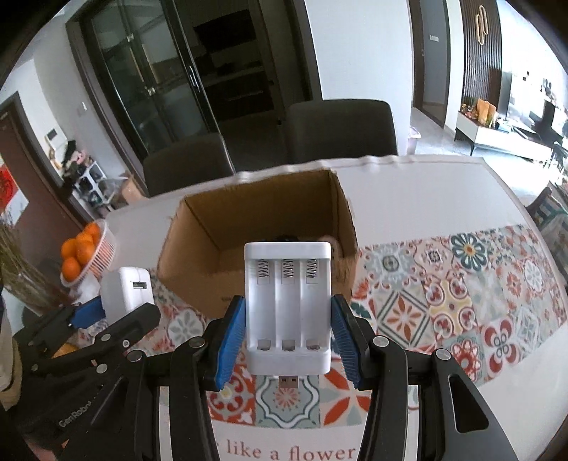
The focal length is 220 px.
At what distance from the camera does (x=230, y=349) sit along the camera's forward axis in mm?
83

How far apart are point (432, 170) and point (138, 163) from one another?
1974mm

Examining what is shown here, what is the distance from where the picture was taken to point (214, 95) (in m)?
2.535

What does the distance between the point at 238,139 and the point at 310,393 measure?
2.727m

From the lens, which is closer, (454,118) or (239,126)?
(454,118)

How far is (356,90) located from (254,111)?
2260 millimetres

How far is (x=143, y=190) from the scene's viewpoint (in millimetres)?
1604

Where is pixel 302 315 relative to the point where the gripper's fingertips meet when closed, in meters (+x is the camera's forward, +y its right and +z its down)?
(-0.013, 0.007, 0.002)

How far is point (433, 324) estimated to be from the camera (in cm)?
26.6

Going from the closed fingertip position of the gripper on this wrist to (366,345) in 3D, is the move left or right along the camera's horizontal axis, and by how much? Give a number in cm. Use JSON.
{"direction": "right", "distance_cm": 3.0}

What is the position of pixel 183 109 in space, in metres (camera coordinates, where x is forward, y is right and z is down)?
(1.194, -0.730, -0.943)

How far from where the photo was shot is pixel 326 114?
623mm

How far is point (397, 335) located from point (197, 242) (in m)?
0.348

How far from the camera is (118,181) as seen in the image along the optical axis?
1361mm

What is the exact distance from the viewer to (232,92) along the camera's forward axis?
8.343 feet

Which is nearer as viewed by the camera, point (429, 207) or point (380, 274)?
point (380, 274)

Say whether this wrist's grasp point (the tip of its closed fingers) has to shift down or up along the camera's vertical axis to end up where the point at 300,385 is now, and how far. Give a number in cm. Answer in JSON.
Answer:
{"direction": "down", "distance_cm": 16.1}

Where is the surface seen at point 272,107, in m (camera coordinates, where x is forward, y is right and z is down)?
(2.775, -0.218, -2.017)

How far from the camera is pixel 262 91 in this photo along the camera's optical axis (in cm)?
255.9

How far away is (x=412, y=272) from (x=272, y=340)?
30.6cm

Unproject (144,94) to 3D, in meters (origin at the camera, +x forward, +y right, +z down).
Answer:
(1.031, -1.016, -1.068)

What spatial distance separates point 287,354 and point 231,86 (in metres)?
3.399

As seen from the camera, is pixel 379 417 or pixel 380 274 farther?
pixel 380 274

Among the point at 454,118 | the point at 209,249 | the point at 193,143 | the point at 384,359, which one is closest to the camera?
the point at 384,359

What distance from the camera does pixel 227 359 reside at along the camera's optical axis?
79mm

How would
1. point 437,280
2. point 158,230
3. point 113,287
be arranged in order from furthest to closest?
point 158,230 → point 437,280 → point 113,287

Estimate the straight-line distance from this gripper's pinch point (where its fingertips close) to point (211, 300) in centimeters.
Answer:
17.9
